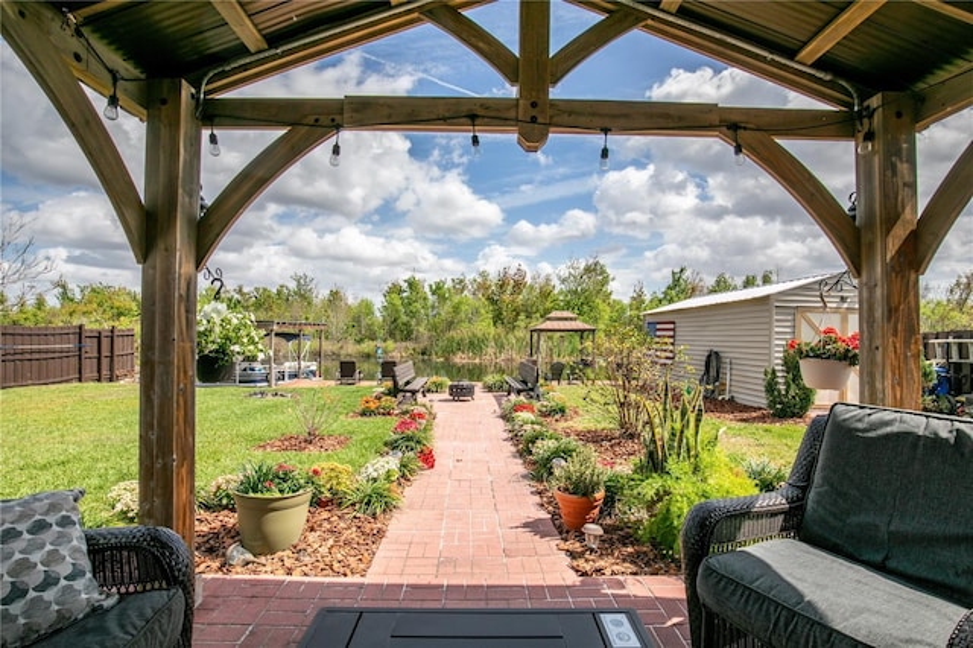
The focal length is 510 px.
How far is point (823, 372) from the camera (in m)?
3.568
